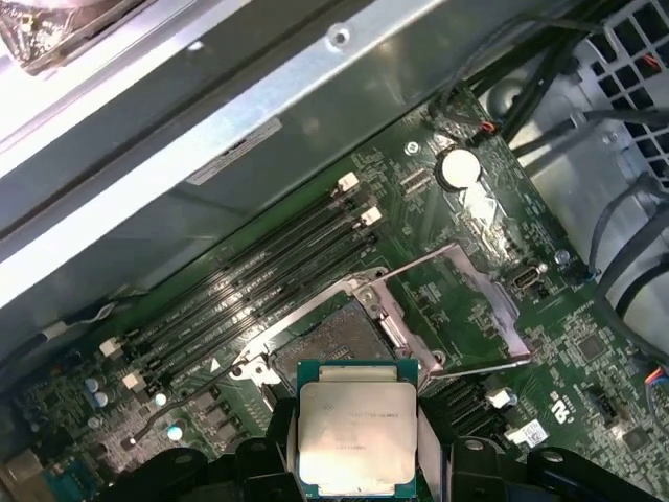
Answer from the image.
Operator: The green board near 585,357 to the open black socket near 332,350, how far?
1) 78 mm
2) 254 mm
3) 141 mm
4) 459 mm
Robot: 3
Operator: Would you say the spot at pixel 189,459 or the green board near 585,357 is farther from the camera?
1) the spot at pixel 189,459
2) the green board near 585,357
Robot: 2
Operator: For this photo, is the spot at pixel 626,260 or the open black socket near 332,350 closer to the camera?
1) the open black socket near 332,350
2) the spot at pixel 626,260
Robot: 2
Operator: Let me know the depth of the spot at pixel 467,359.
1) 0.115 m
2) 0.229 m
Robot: 2
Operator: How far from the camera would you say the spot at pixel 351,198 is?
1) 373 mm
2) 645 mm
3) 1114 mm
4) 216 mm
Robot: 4
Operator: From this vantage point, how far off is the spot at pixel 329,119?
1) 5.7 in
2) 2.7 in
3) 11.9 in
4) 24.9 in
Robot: 1
